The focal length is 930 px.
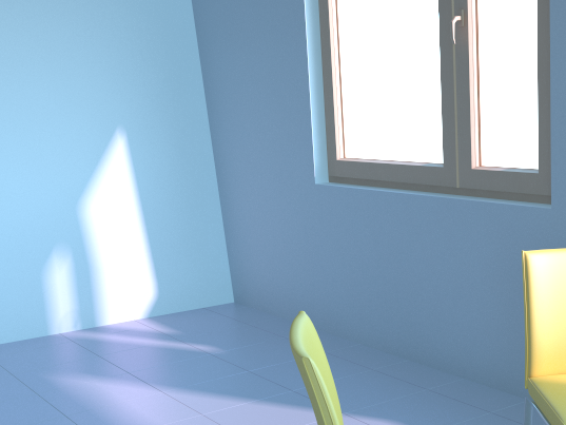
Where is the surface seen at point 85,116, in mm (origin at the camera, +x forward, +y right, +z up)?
(4890, -990, 479)

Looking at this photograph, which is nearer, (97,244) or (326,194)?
(326,194)

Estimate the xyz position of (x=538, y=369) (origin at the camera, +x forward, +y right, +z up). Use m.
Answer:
(2.42, 0.68, -0.42)

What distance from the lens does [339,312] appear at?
4322 millimetres

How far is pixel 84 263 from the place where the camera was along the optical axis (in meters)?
4.84

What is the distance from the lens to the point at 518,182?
331 cm

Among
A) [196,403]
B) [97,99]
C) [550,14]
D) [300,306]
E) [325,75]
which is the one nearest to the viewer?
[550,14]

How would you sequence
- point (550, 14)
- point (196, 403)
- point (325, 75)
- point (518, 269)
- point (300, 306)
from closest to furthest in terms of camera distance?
1. point (550, 14)
2. point (518, 269)
3. point (196, 403)
4. point (325, 75)
5. point (300, 306)

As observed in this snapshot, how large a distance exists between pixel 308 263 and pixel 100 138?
4.20 ft

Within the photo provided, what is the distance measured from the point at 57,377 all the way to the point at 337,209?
1415 millimetres

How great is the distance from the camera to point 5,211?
466 cm

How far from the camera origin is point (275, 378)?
12.5 ft

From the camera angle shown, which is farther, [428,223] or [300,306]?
[300,306]

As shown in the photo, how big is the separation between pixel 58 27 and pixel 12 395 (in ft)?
6.37

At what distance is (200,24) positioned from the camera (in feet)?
16.9

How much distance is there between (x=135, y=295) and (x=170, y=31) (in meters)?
1.42

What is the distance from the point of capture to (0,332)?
4.67 meters

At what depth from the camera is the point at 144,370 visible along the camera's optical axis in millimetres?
4038

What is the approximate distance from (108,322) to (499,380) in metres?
2.27

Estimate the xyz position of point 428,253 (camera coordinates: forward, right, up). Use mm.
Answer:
(3709, 582, -164)

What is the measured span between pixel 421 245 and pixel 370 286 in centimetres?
43

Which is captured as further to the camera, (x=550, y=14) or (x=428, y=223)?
(x=428, y=223)

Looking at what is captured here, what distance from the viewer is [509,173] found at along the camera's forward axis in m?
3.34
